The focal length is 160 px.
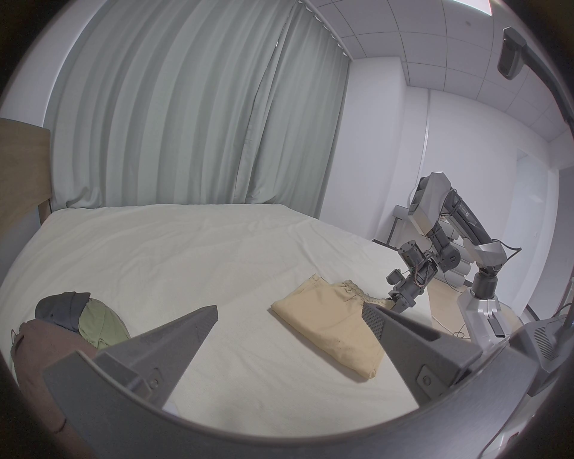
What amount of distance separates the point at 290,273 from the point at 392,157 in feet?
7.443

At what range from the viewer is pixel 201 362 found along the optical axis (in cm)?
18.4

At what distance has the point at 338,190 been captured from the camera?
210.7cm

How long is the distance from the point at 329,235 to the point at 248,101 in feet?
4.048

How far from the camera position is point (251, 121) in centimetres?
109.8

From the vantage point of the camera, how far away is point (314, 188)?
202.1 cm

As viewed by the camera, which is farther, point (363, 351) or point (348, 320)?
point (348, 320)

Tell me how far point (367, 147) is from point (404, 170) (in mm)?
832

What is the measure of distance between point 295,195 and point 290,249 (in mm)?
1286

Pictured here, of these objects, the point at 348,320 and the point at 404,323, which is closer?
the point at 404,323

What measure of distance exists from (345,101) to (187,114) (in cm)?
213.2

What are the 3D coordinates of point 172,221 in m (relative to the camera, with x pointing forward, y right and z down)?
(0.666, -0.570, -0.043)

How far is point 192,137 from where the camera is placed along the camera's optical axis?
858 mm

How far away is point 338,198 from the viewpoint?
2.126 m

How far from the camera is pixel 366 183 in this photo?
1.914 m

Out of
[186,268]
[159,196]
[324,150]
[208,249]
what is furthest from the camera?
[324,150]

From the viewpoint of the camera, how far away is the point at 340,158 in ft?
6.575

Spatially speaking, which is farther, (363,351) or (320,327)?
(320,327)

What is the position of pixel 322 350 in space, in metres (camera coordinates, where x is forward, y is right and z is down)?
(0.261, 0.071, 0.243)

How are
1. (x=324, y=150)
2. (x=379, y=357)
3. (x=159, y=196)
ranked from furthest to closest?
(x=324, y=150) → (x=159, y=196) → (x=379, y=357)

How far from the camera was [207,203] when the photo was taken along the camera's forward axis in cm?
118.1

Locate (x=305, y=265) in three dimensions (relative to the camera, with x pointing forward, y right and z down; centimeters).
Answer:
(56.1, 6.6, 13.1)

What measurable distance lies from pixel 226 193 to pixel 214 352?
1256 millimetres
